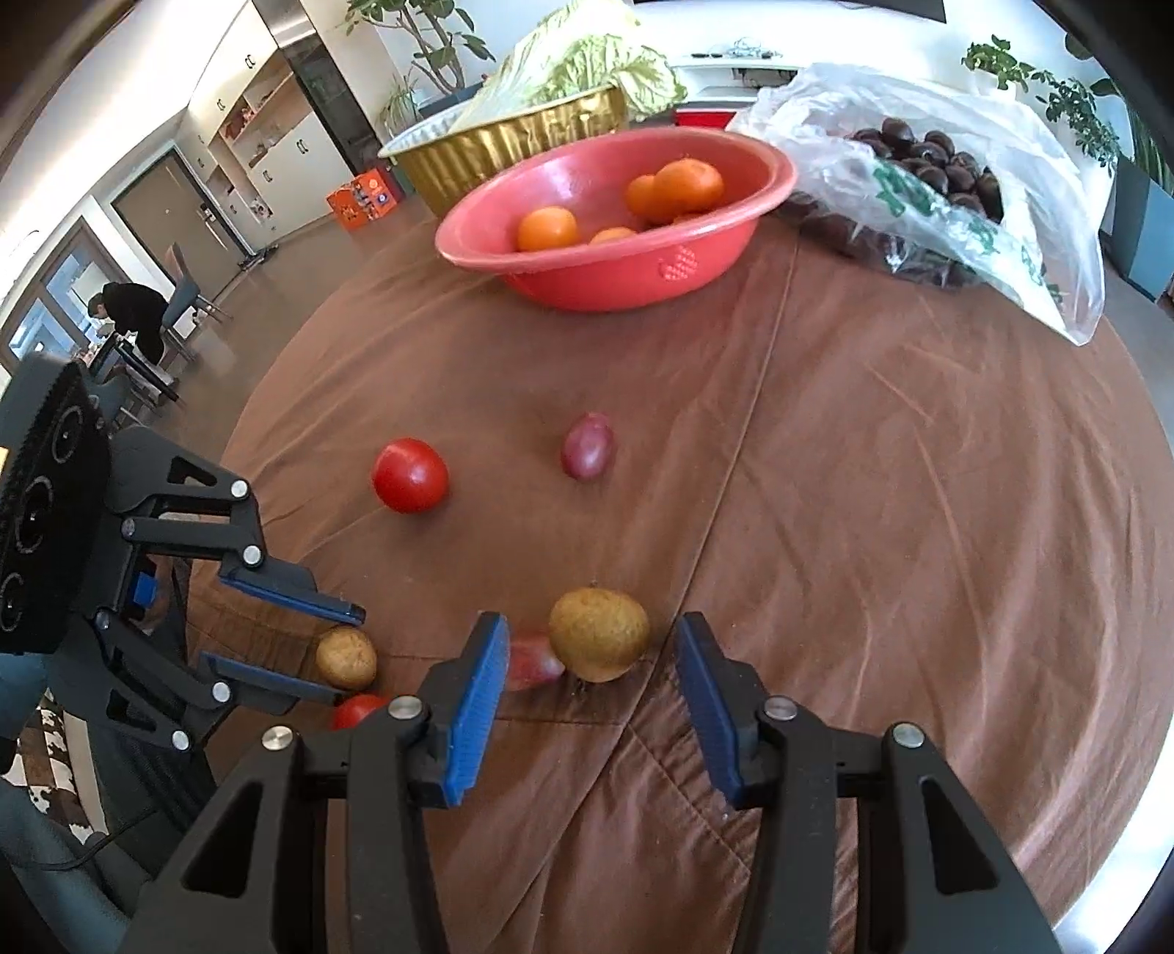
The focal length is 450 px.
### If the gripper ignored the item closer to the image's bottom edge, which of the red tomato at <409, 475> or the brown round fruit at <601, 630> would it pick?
the red tomato

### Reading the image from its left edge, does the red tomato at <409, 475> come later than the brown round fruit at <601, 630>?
no

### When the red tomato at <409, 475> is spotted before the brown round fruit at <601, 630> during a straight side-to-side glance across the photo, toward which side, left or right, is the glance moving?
right

